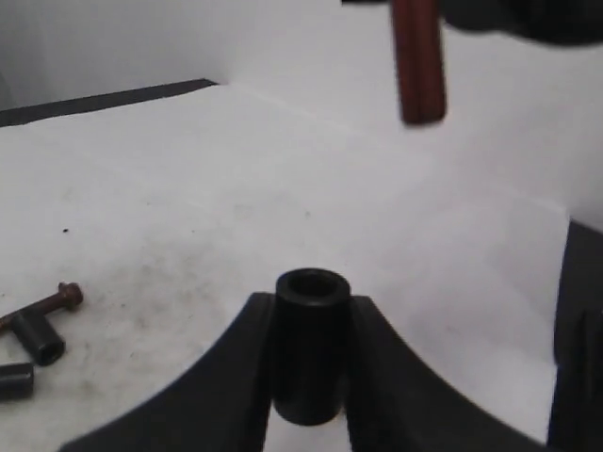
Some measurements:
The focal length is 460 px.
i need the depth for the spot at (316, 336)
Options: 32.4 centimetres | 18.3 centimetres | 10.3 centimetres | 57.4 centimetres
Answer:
10.3 centimetres
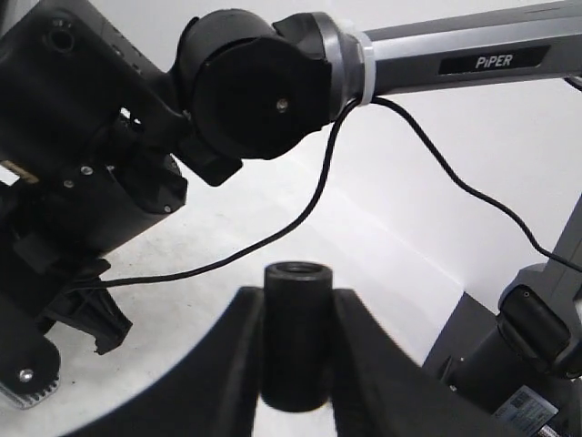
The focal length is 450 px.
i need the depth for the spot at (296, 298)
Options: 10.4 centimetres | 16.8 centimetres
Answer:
10.4 centimetres
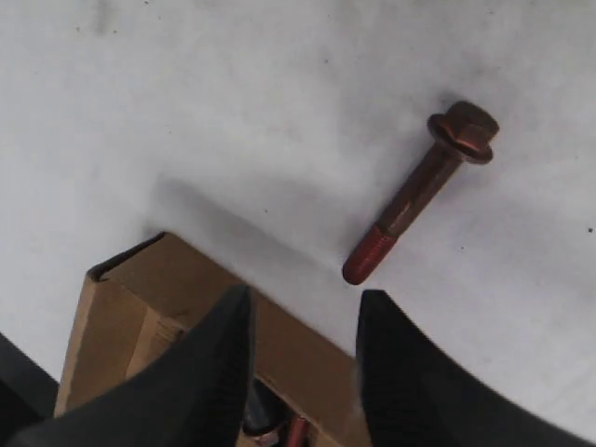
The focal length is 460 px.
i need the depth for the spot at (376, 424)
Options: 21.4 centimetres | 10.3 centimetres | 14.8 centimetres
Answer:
10.3 centimetres
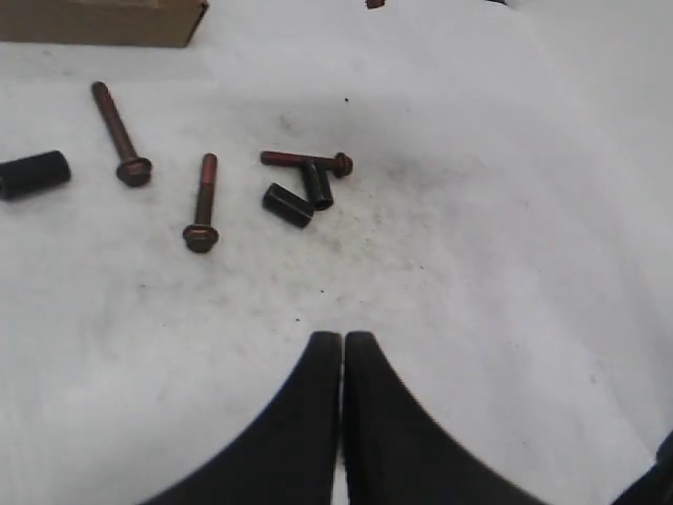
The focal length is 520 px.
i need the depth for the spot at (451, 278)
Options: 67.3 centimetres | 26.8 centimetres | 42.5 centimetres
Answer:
42.5 centimetres
